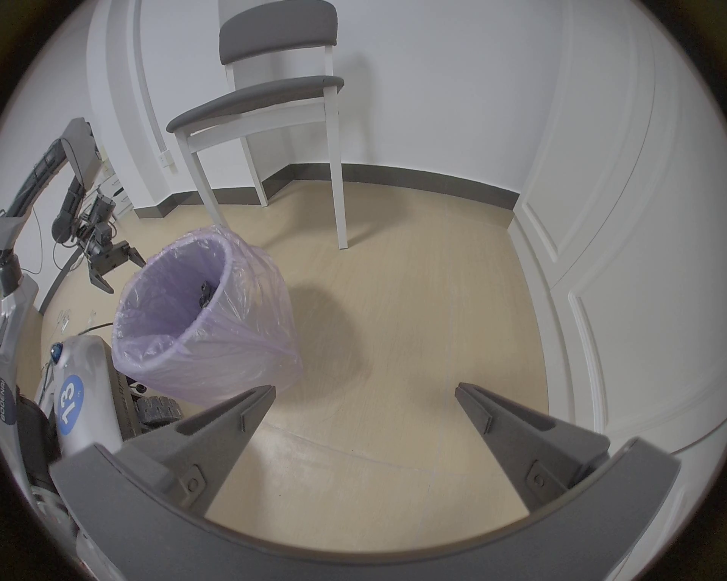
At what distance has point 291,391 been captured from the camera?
1.133 feet

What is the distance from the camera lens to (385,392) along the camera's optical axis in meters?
0.34

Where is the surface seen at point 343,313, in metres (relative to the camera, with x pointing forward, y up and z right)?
(0.452, -0.053, -0.043)

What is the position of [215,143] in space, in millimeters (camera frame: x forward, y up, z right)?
(293, 316, -314)

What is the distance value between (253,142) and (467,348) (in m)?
1.00

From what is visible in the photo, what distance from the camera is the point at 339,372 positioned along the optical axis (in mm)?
371

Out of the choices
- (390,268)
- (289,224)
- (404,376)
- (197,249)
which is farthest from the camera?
(289,224)

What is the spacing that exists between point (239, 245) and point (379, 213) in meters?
0.57

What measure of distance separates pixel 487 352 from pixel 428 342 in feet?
0.47

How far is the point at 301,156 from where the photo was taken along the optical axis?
846 millimetres

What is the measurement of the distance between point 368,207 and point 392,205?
0.10 meters

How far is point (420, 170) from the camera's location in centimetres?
77.6

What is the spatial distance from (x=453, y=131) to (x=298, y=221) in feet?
2.35

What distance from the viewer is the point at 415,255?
1.865 ft

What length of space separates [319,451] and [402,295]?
14.92 inches

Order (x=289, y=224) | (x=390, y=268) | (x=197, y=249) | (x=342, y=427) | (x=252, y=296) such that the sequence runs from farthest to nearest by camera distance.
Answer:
(x=289, y=224), (x=390, y=268), (x=342, y=427), (x=197, y=249), (x=252, y=296)

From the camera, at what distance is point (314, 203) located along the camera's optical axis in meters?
0.77

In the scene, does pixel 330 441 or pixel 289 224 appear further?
pixel 289 224

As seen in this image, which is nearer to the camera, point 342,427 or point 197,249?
point 197,249

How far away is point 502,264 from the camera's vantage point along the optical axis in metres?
0.55

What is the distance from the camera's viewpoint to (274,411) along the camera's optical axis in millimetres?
320

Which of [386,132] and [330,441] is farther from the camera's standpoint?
[386,132]

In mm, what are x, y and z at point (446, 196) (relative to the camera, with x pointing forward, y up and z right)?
(817, 439, 391)
